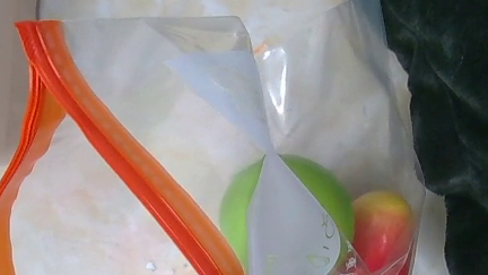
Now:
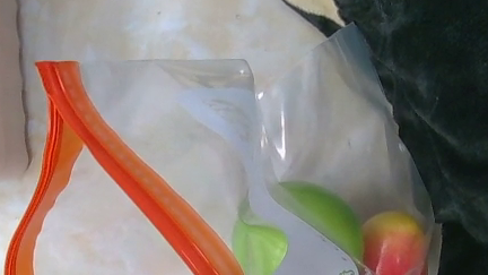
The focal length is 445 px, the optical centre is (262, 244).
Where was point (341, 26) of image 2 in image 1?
out of view
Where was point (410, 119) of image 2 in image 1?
[429, 83]
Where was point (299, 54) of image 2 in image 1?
[319, 16]
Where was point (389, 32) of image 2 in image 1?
out of view
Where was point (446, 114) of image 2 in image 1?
[470, 74]
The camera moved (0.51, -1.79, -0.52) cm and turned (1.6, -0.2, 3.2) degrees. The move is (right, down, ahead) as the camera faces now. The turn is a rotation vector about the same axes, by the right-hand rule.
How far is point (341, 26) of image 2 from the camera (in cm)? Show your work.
Same point in image 1: out of view, so can't triangulate
Depth by eye ~ 28.5 cm
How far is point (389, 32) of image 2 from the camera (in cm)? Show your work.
Same point in image 1: out of view, so can't triangulate
Depth by eye ~ 23.8 cm
